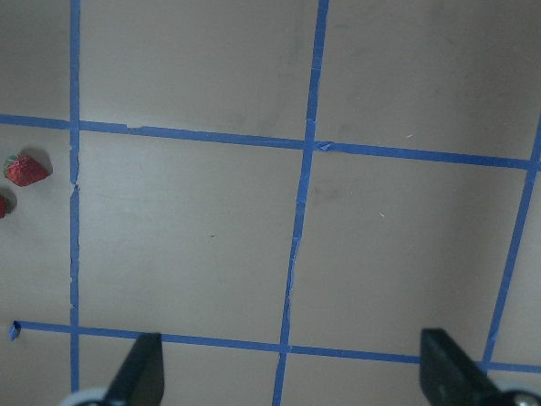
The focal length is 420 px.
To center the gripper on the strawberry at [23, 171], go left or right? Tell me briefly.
Measured against the claw, the strawberry at [23, 171] lies left.

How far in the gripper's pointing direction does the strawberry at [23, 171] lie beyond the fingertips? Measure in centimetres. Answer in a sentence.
The forward distance from the fingertips along the approach axis to the strawberry at [23, 171] is 26.4 cm.

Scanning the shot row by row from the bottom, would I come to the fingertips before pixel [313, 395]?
No.

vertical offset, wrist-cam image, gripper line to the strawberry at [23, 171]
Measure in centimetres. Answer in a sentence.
To line the gripper up with the strawberry at [23, 171] in its own frame, it must move 4.8 cm up.

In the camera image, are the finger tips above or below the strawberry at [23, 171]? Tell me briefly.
The finger tips appear below the strawberry at [23, 171] in the camera image.

